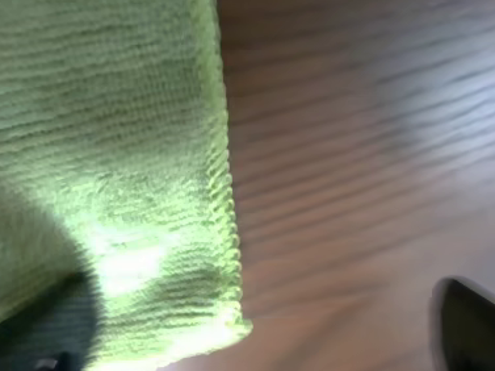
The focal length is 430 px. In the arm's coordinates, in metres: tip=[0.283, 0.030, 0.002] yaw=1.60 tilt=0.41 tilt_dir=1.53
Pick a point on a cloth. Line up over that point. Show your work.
Cloth: at (37, 166)
Going straight down, the gripper lands at: (233, 263)
Offset right in the picture ≈ -0.039 m
Offset up in the picture ≈ 0.034 m
Picture right, in the arm's axes = (cos(yaw), sin(yaw)) = (cos(1.60), sin(1.60)) = (-0.029, 1.000)
Picture up, in the arm's axes = (-sin(yaw), cos(yaw)) = (-1.000, -0.029)
Move = offset right × picture right + offset up × picture up = -0.039 × (-0.029, 1.000) + 0.034 × (-1.000, -0.029) = (-0.033, -0.040) m
Target = tip + move = (0.283, 0.030) + (-0.033, -0.040) = (0.250, -0.010) m
Distance to move = √((-0.033)² + (-0.040)²) = 0.052 m
Lined up before moving (within 0.02 m)? 0.052 ≥ 0.02, so no
